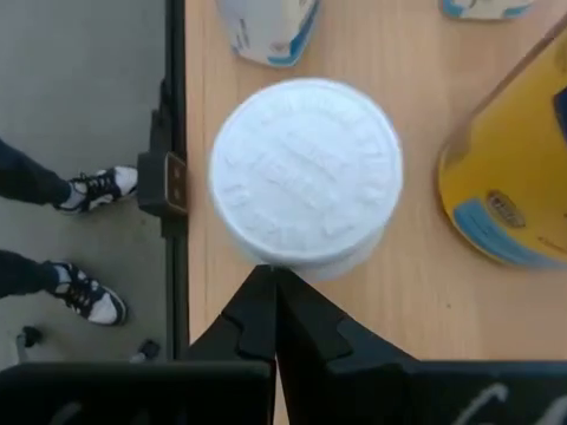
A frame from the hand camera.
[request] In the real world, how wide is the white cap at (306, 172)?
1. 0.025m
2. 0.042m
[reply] 2. 0.042m
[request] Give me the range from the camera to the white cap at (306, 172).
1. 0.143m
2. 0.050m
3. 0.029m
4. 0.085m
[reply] 4. 0.085m
